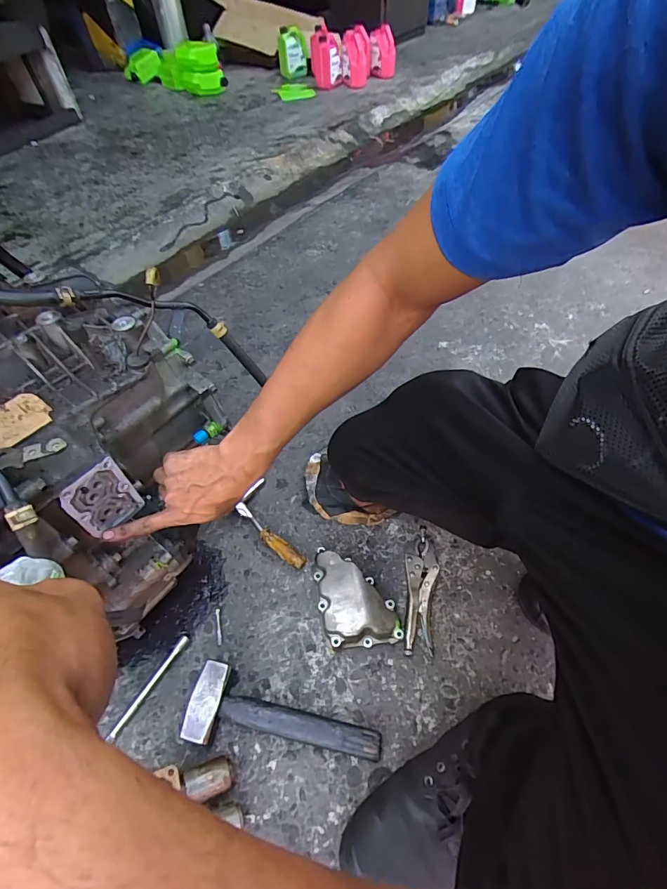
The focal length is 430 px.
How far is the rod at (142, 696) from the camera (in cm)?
59.3
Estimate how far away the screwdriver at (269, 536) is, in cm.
71.6
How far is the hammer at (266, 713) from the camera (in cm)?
54.9
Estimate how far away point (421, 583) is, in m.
0.644
